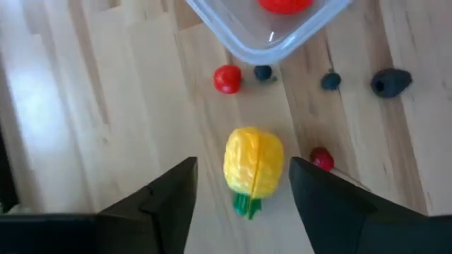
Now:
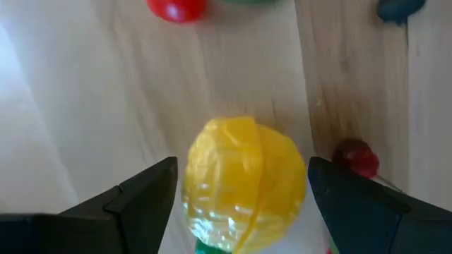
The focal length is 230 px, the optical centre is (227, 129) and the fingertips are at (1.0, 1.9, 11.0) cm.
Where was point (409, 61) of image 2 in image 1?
[344, 107]
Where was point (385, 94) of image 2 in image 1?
[335, 125]
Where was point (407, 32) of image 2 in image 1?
[340, 93]
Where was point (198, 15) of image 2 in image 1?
[237, 90]
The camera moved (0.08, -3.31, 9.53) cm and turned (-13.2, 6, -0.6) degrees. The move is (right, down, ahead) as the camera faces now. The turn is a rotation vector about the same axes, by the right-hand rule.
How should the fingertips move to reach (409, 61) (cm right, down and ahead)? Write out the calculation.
Match in image 1: (344, 107)
Lens distortion: small
Corrected for the turn = (344, 107) rotated by (13.2, -6, 0.6) degrees = (320, 55)
Parallax in x = 320 − 409 = -89 px
Pixels from centre = 320 − 227 = 93 px
Depth = (focal length × move right − pixels from centre × move ahead) ÷ parallax = (230 × 0.08 − 93 × 9.53) ÷ (-89) = (18.4 − 886.29) ÷ (-89) = -867.89 ÷ (-89) = 9.8 cm
Right of the camera = (x − centre x) × depth ÷ focal length = (409 − 227) × 9.8 ÷ 230 = 7.8 cm
Down from the camera = (y − centre y) × depth ÷ focal length = (61 − 129) × 9.8 ÷ 230 = -2.9 cm
Offset = (right, down, depth) − fingertips = (7.8, -2.9, 9.8) − (1.0, 1.9, 11.0) = (6.8, -4.8, -1.2) cm
Would closing now pinch that exact spot? no
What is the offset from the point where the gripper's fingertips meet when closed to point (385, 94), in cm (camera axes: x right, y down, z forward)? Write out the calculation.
Match in image 1: (335, 125)
Lens distortion: small
Corrected for the turn = (335, 125) rotated by (13.2, -6, 0.6) degrees = (310, 73)
Parallax in x = 310 − 385 = -75 px
Pixels from centre = 310 − 227 = 83 px
Depth = (focal length × move right − pixels from centre × move ahead) ÷ parallax = (230 × 0.08 − 83 × 9.53) ÷ (-75) = (18.4 − 790.99) ÷ (-75) = -772.59 ÷ (-75) = 10.3 cm
Right of the camera = (x − centre x) × depth ÷ focal length = (385 − 227) × 10.3 ÷ 230 = 7.1 cm
Down from the camera = (y − centre y) × depth ÷ focal length = (94 − 129) × 10.3 ÷ 230 = -1.6 cm
Offset = (right, down, depth) − fingertips = (7.1, -1.6, 10.3) − (1.0, 1.9, 11.0) = (6.1, -3.5, -0.7) cm
Would closing now pinch that exact spot? no
